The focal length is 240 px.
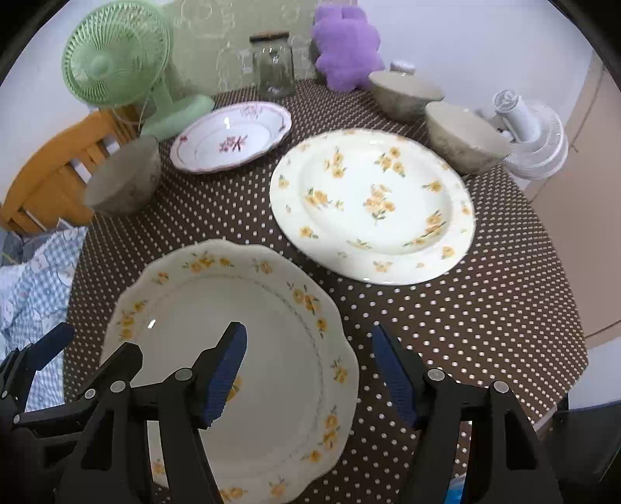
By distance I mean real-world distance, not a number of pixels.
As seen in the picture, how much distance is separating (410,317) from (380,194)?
0.130 meters

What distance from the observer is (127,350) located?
0.091m

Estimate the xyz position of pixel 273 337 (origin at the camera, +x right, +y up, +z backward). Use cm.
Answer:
(-2.5, -5.3, -16.8)

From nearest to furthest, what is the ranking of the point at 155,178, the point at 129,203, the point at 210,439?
the point at 210,439
the point at 129,203
the point at 155,178

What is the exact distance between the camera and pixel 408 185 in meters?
0.239

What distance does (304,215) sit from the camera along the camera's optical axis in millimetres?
195

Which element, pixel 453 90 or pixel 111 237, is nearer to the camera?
pixel 111 237

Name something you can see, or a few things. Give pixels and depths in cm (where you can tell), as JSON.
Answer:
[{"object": "glass jar", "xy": [274, 66]}, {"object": "brown dotted cloth", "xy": [485, 310], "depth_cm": 18.0}, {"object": "white fan", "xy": [532, 132]}, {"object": "wavy plate", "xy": [272, 330], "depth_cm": 17.0}, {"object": "purple soft toy", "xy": [346, 47]}, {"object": "big yellow flower plate", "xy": [373, 206], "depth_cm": 23.0}]

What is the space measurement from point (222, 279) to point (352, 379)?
0.124m

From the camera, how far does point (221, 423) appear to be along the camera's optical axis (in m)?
0.139

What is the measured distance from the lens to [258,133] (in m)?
0.299

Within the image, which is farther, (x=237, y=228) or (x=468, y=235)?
(x=237, y=228)

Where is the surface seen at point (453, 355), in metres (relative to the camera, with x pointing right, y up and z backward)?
(0.123, -0.077, -0.166)

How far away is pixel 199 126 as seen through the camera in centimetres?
29.5

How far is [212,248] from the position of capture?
17.7cm

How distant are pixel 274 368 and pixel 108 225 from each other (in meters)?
0.304

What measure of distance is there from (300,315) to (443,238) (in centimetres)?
13.6

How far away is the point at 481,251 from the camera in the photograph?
20.9 centimetres
